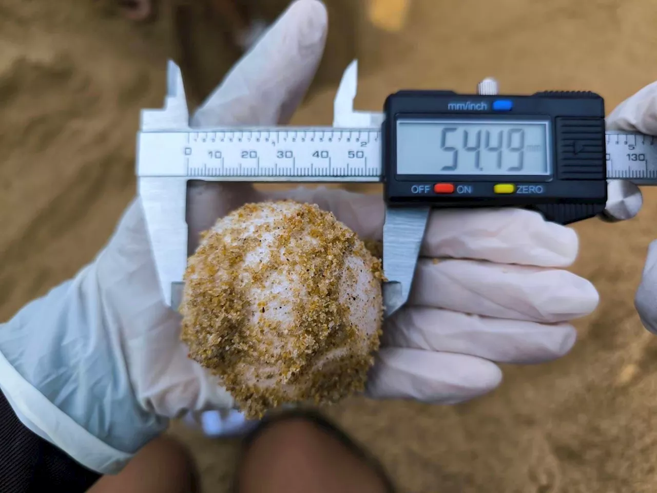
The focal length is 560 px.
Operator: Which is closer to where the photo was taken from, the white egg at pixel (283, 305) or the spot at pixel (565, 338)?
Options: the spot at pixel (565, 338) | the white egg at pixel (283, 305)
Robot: the white egg at pixel (283, 305)
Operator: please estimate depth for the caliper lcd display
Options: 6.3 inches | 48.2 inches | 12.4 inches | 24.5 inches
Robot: 6.3 inches
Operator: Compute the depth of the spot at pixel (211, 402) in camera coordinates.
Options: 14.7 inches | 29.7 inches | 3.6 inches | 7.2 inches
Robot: 7.2 inches
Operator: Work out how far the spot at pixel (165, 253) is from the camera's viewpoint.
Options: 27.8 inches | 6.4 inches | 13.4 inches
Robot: 6.4 inches
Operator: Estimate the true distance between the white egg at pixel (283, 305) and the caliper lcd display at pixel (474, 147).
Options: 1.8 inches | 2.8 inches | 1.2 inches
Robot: 2.8 inches
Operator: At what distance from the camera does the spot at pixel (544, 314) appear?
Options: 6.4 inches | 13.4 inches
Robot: 6.4 inches
